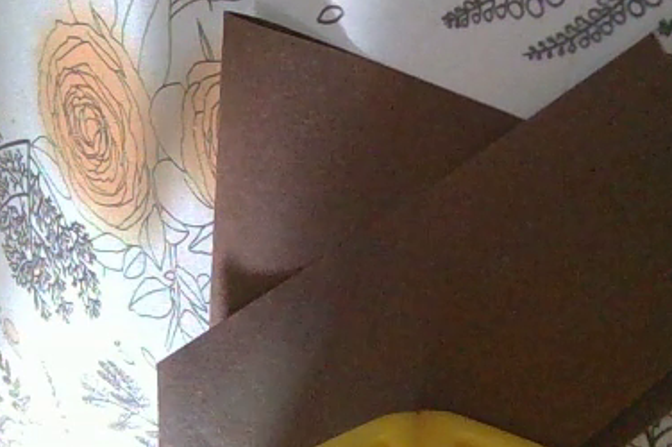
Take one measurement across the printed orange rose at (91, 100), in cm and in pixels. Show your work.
Physical size: about 3.7 cm
Edge pixels: (65, 23), (132, 221)
Size in the image = sqrt((132 - 65)^2 + (221 - 23)^2) = 209 px
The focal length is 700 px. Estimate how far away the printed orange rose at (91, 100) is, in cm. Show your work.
Depth = focal length * physical size / size in the image = 700 * 3.7 / 209 = 12.4 cm
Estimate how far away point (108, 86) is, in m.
0.120
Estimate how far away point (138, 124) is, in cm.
11.7
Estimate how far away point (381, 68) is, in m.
0.080
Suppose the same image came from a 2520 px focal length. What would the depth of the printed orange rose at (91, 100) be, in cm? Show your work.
Depth = focal length * physical size / size in the image = 2520 * 3.7 / 209 = 44.6 cm
